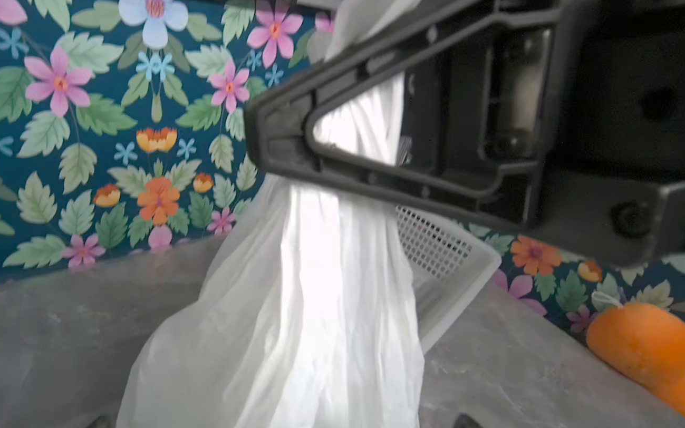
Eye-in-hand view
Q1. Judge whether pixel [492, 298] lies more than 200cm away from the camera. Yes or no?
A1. No

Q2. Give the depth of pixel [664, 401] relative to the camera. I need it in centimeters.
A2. 64.4cm from the camera.

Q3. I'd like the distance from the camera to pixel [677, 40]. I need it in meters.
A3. Somewhere near 0.092m.

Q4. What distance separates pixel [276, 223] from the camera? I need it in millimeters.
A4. 106mm, roughly.

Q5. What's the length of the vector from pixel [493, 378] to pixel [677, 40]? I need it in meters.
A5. 0.567m

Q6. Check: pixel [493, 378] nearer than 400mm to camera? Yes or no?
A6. No

